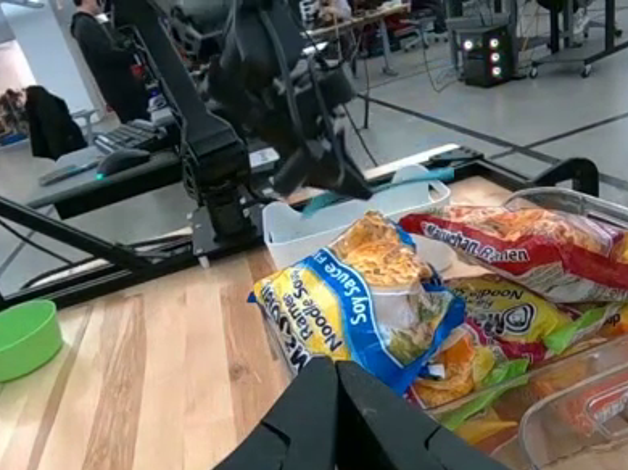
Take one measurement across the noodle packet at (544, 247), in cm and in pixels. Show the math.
Physical span ≈ 4.4 cm
Edges: (536, 289), (552, 211)
Span in pixels = √((552 − 536)² + (289 − 211)²) = 80 px
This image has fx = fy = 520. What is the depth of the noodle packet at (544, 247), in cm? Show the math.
Distance from the camera = focal length × physical span / span in pixels = 520 × 4.4 / 80 = 28.6 cm
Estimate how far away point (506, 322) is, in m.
0.31
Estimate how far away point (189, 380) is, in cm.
50.7
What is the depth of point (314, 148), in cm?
48.9
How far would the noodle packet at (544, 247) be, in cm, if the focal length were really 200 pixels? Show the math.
Distance from the camera = focal length × physical span / span in pixels = 200 × 4.4 / 80 = 11.0 cm
